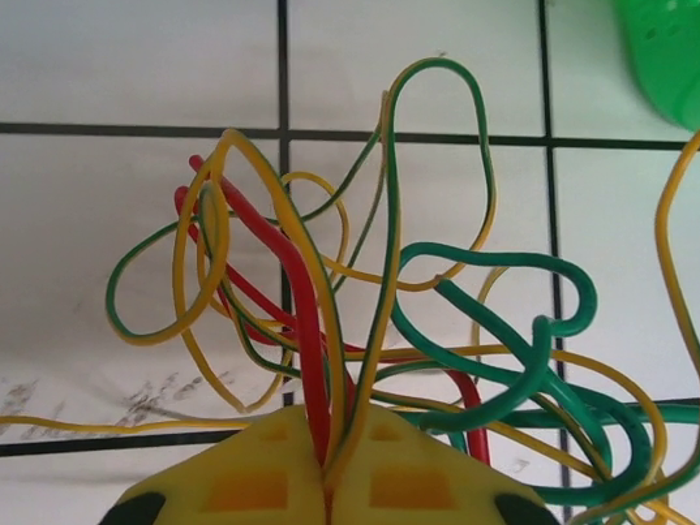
Question: So how far away from us is pixel (449, 262) in this picture?
Answer: 7.3 inches

Question: I'm checking: pixel (188, 349) further than 9 inches from the camera? Answer yes or no.
Answer: no

Question: distance from camera to pixel (214, 28)?
Answer: 6.7 inches

Question: From the camera, how far is pixel (489, 164)?
Answer: 7.5 inches

